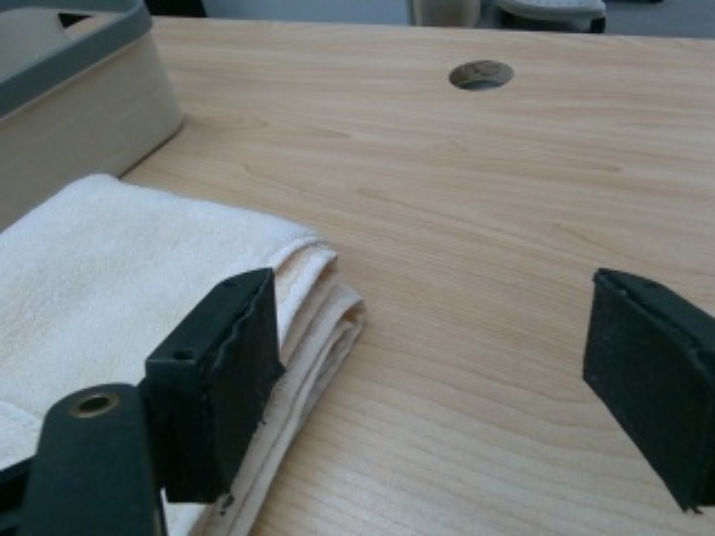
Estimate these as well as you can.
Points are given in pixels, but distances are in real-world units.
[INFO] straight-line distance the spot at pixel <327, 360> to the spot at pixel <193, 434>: 5.4 inches
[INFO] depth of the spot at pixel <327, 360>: 8.1 inches
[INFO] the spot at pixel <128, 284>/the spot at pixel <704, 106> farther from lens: The spot at pixel <704, 106>
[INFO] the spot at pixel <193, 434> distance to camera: 2.7 inches
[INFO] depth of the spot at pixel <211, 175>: 13.2 inches
